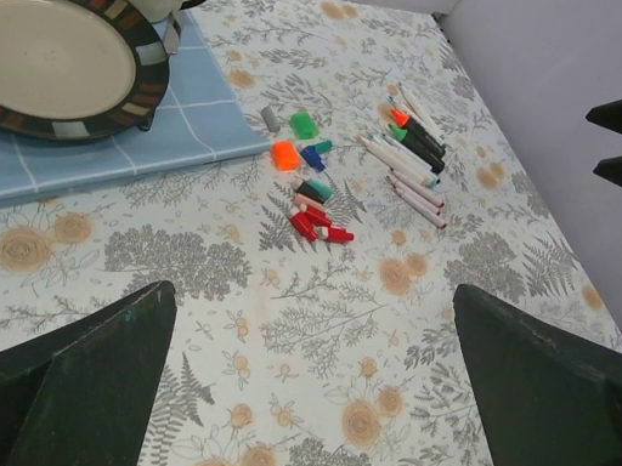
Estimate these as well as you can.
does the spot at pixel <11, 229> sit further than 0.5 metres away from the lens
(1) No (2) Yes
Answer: (1) No
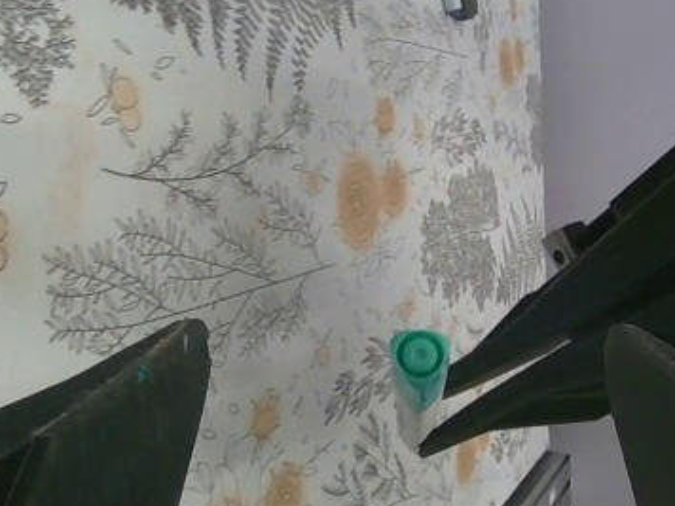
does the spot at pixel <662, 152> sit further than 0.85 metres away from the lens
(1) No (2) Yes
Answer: (1) No
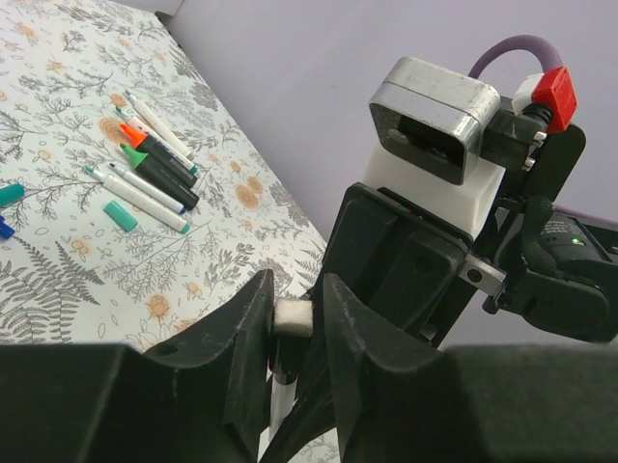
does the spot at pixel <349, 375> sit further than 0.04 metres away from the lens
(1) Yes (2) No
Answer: (1) Yes
